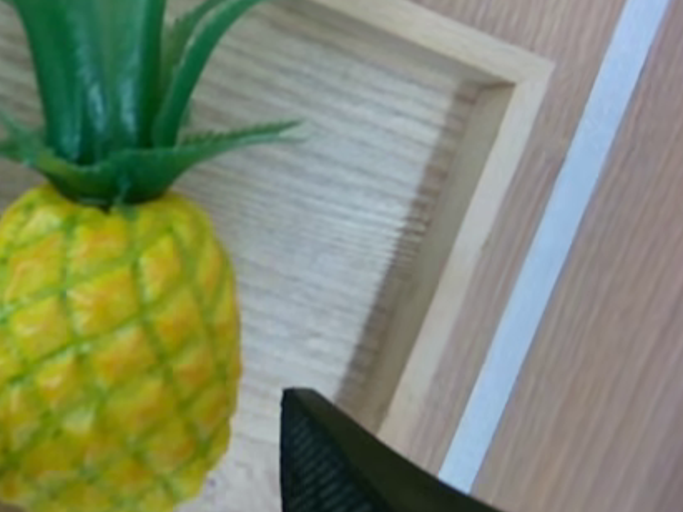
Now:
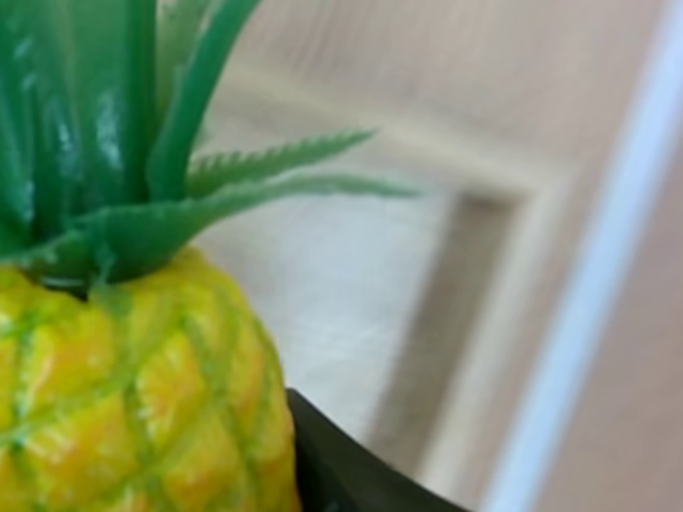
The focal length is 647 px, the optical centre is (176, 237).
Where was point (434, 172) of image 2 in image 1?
[438, 61]
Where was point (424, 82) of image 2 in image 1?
out of view
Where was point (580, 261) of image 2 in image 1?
[568, 156]
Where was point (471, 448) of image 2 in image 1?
[466, 323]
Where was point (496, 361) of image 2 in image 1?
[490, 244]
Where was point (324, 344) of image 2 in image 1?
[338, 218]
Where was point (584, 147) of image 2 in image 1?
[573, 50]
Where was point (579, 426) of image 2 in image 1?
[563, 307]
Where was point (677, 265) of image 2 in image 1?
[654, 162]
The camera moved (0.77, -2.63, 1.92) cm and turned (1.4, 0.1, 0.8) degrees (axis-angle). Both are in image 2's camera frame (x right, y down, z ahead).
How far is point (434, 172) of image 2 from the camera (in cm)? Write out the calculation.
Same point in image 1: (438, 61)
Lens distortion: small
With the camera's turn undone = (438, 61) rotated by (-1.4, -0.1, -0.8) degrees = (433, 74)
Parallax in y = 74 − 172 = -98 px
Pixels from centre = 74 − 237 = -163 px
Depth = (focal length × move down − pixels from centre × move ahead) / parallax = (647 × (-2.63) − (-163) × 1.92) / (-98) = (-1701.61 − (-312.96)) / (-98) = -1388.65 / (-98) = 14.2 cm
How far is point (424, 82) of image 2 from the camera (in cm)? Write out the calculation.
Same point in image 1: out of view, so can't triangulate
Depth ≈ 15.1 cm
